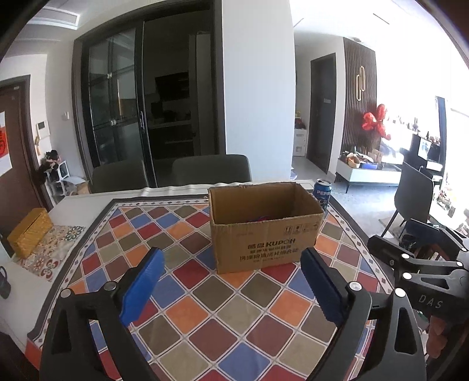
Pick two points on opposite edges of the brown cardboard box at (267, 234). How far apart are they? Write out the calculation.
True size: about 19.9 cm
Opposite edges: (263, 184), (270, 265)
Apparent size = sqrt((270 - 263)^2 + (265 - 184)^2) = 81 px
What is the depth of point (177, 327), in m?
0.272
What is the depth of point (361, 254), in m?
0.400
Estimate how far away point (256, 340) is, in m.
0.250
